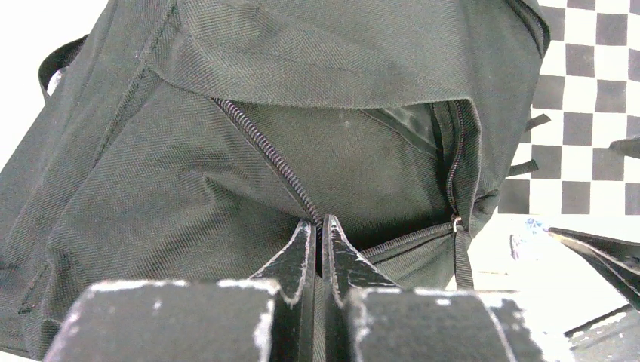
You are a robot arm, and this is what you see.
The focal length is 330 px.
- I'm trying to tell which is farther from the camera, the spot at pixel x=466, y=231 or the spot at pixel x=504, y=140.
1: the spot at pixel x=504, y=140
2: the spot at pixel x=466, y=231
- 1
- For this image, determine the depth of the spot at pixel x=444, y=251.
1: 221 mm
2: 131 mm
- 1
- From the viewpoint of this shot, is the spot at pixel x=401, y=56 under 500 mm away?
1: No
2: Yes
- 2
- Please determine whether the spot at pixel x=380, y=23 is closer to the camera than the spot at pixel x=317, y=97.
1: No
2: Yes
- 1
- how far is the spot at pixel x=466, y=231 from the spot at pixel x=444, y=251 in real life
1: 32 mm
2: 20 mm
- 2
- How far into the scene is the spot at pixel x=250, y=245, counting from the camera?
1: 667 mm
2: 418 mm
3: 262 mm
4: 164 mm
- 4
